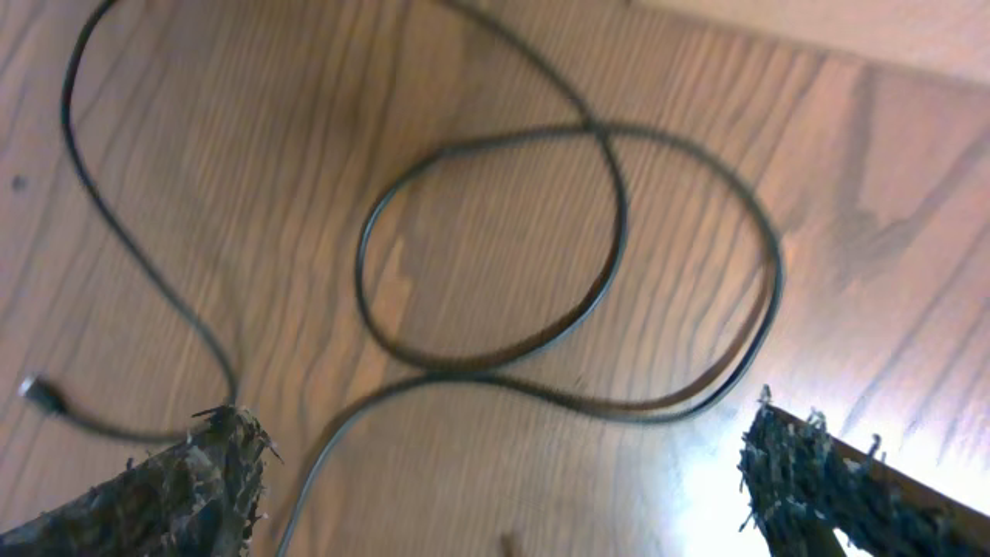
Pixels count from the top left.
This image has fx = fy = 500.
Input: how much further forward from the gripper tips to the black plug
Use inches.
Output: 7.3 inches.
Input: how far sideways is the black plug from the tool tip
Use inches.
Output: Left by 11.5 inches.
